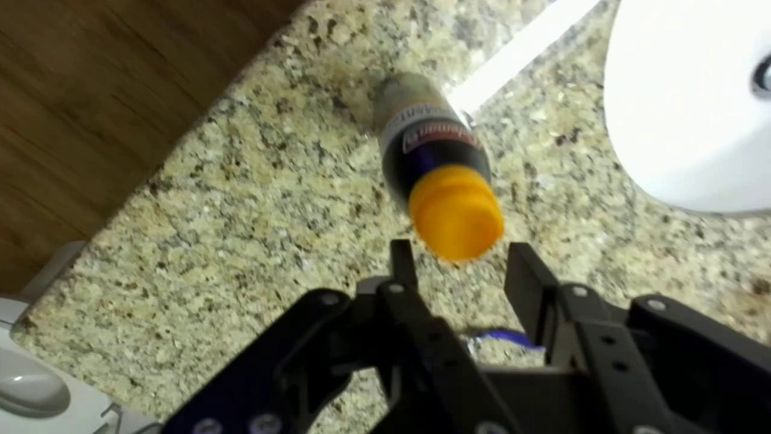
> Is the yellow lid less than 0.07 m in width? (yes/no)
Yes
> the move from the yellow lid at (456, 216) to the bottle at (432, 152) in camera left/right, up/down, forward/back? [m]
Left: 0.006 m, up: 0.028 m and forward: 0.029 m
